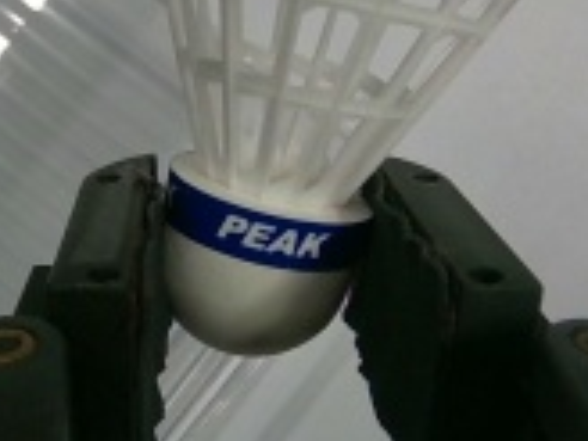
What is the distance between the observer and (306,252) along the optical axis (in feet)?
0.294

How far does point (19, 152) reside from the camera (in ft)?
0.861

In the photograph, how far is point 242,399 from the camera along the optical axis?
0.271 metres

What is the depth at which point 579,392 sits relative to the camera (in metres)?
0.069

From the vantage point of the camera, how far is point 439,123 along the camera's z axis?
285mm

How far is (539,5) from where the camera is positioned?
0.293 meters

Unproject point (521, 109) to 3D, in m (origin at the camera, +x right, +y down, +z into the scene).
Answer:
(0.080, -0.040, 0.290)

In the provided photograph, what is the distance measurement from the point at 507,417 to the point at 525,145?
223 millimetres

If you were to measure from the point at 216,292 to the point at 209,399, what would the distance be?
0.616 ft

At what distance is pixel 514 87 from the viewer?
290 mm

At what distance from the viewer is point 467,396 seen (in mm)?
79

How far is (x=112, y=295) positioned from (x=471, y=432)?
3.8 cm

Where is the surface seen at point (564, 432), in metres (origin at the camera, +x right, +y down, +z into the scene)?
(0.022, 0.017, 0.069)

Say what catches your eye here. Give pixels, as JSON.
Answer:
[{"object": "white plastic shuttlecock", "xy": [288, 37]}]

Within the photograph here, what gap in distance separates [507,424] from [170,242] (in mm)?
42
